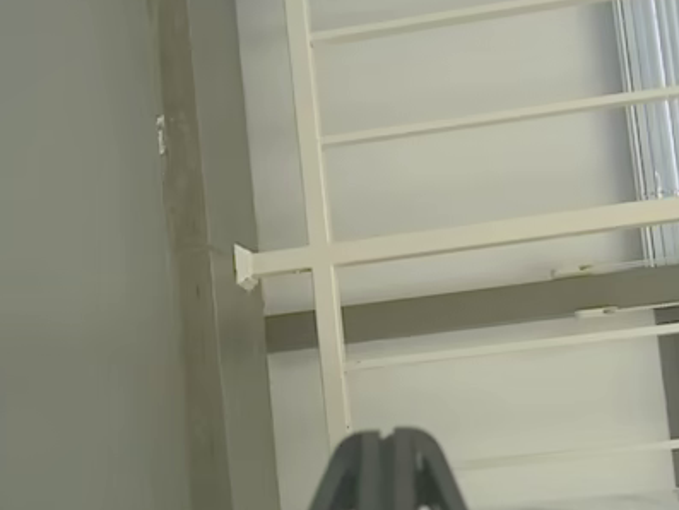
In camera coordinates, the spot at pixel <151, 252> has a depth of 114.7 cm.
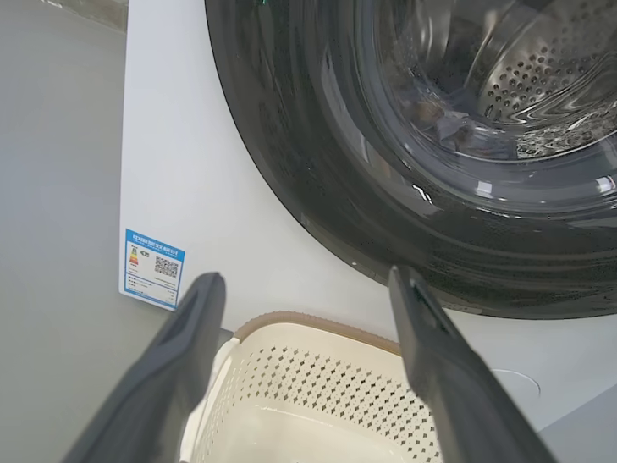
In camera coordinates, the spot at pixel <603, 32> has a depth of 26.7 cm.
